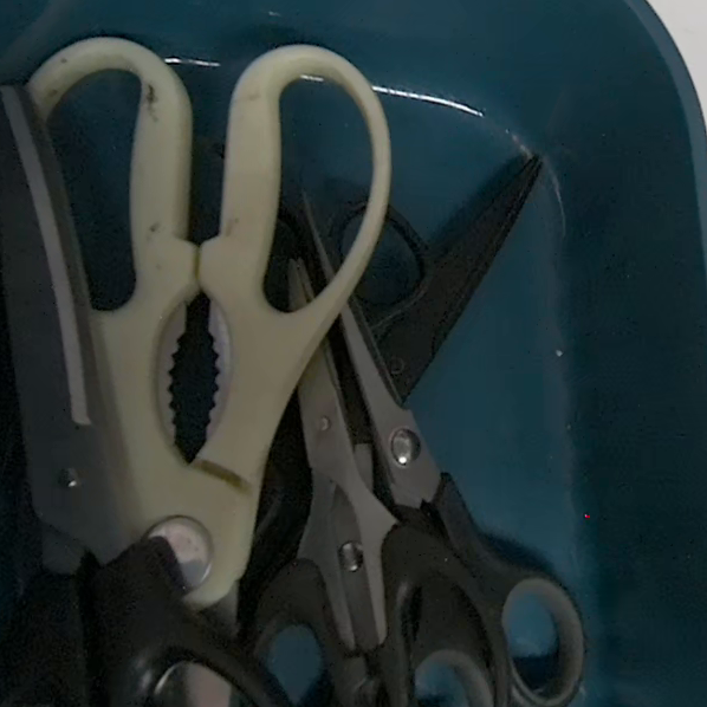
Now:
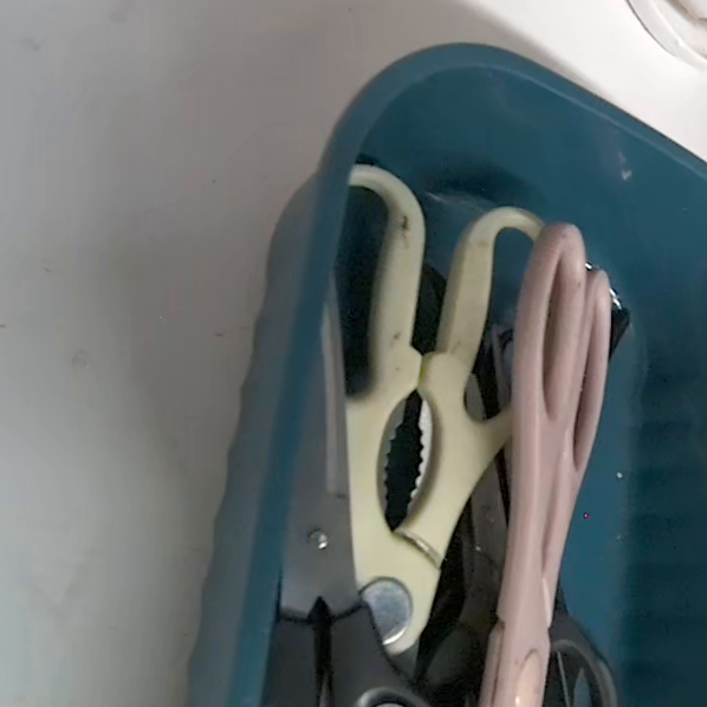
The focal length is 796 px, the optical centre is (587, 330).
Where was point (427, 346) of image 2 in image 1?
[207, 235]
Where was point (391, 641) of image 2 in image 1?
[197, 591]
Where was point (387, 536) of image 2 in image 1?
[177, 466]
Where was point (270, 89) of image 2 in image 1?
out of view
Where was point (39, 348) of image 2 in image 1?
out of view
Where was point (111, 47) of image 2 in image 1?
out of view
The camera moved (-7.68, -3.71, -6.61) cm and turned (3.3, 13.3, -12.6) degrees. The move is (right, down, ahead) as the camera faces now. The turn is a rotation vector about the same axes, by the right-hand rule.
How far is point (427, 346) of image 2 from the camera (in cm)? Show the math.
Match in image 1: (207, 235)
Lens distortion: small
Corrected for the turn = (207, 235) rotated by (-3.3, -13.3, 12.6) degrees = (-15, 156)
Shift in x = -15 - 427 = -442 px
Pixels from centre = -15 - 587 = -602 px
Depth = (focal length × move right - pixels from centre × move ahead) / shift = (796 × (-7.68) - (-602) × (-6.61)) / (-442) = (-6113.28 - 3979.22) / (-442) = -10092.5 / (-442) = 22.8 cm
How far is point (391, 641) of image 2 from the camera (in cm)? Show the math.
Match in image 1: (197, 591)
Lens distortion: small, but non-square pixels can throw off triangulation
Depth ≈ 20.6 cm
